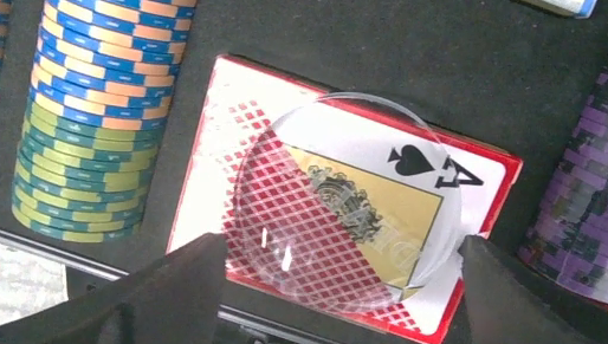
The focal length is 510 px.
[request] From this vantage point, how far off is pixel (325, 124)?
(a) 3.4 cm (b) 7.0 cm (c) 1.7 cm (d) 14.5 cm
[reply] d
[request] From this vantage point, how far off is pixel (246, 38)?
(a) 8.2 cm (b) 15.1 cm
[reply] b
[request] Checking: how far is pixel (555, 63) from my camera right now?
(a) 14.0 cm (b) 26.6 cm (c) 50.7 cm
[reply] a
